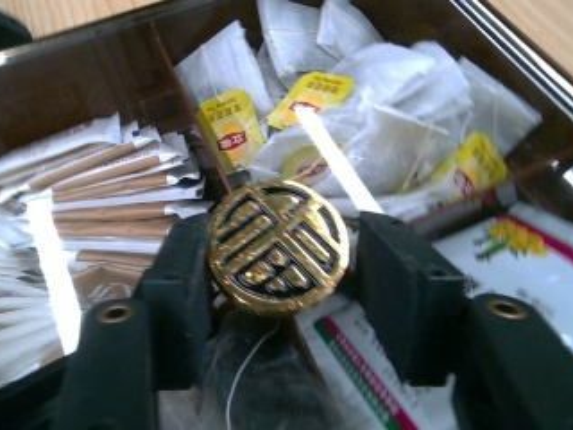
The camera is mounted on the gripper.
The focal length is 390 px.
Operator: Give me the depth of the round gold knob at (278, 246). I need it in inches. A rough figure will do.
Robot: 4
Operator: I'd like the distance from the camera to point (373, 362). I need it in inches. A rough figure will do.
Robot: 5
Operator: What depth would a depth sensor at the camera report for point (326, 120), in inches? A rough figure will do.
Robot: 6
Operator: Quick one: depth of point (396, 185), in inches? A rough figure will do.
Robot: 6
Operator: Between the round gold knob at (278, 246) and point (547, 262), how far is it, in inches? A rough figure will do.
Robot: 4
